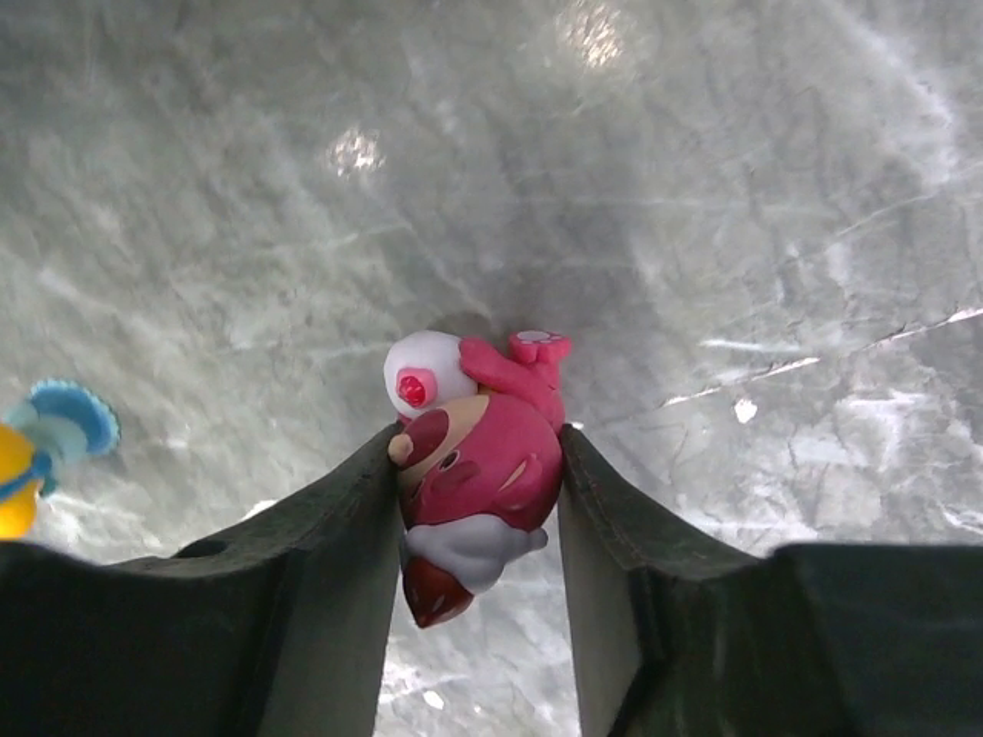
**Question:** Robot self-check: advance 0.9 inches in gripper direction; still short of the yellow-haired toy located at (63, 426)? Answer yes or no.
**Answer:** no

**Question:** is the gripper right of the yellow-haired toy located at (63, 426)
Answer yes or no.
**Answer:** yes

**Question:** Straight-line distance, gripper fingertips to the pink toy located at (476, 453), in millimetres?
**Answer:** 30

